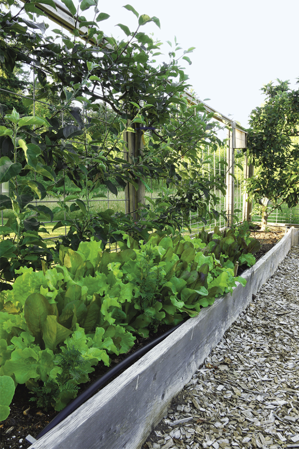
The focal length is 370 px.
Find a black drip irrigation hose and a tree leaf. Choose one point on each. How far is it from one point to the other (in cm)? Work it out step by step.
Black drip irrigation hose: at (103, 380), depth ~ 111.8 cm
Tree leaf: at (33, 121), depth ~ 115.0 cm
Offset in the image plane ~ 82.4 cm
Depth offset = 115.0 - 111.8 = 3.2 cm
Total distance = sqrt(offset in the image plane**2 + depth offset**2) = sqrt(82.4**2 + 3.2**2) = 82.5 cm
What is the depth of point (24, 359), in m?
1.033
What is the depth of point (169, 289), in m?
1.544
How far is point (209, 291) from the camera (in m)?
1.704
